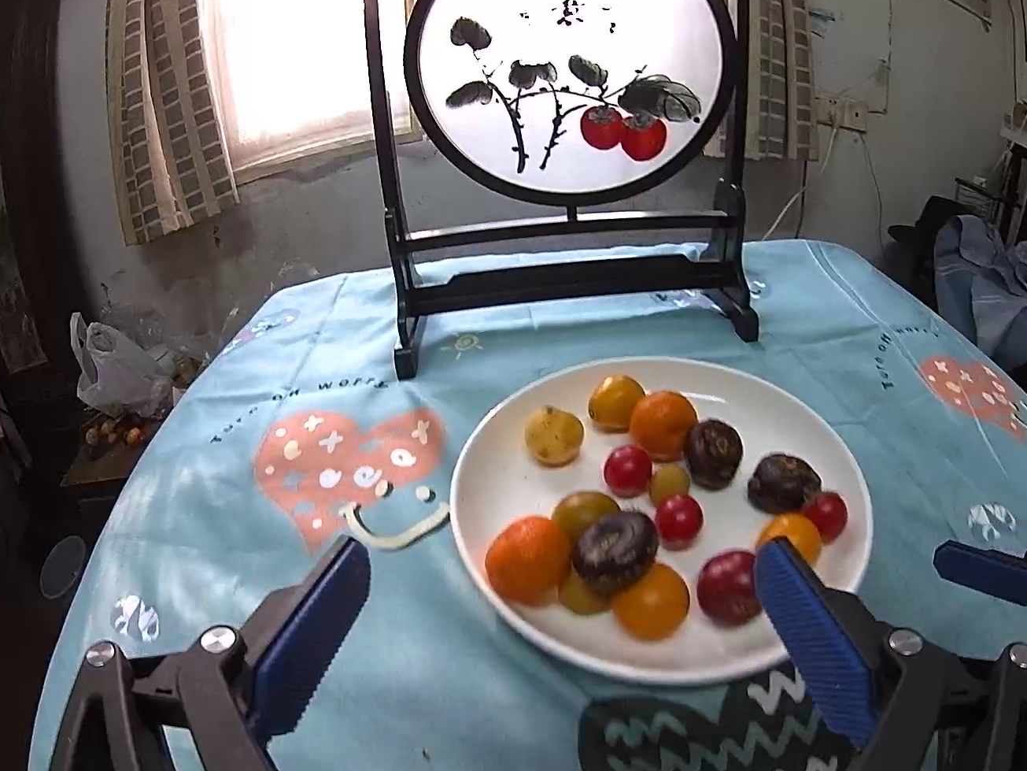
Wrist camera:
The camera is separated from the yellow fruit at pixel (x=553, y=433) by 31.3 centimeters.
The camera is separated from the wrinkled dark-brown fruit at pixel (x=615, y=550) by 21.1 centimeters.
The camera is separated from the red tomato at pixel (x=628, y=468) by 29.2 centimeters.
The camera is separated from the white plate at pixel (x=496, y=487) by 30.3 centimeters.
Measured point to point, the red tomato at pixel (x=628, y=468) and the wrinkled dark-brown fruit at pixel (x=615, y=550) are 8.7 centimeters apart.
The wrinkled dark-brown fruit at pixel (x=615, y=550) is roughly 4.1 centimeters across.
